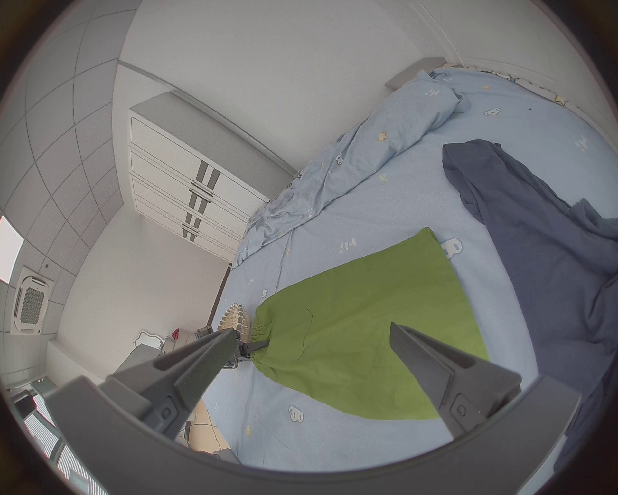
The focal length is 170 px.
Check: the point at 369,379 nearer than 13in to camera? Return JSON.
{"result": true}

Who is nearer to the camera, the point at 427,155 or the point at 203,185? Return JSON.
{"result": "point at 427,155"}

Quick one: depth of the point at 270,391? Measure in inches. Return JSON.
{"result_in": 13.8}

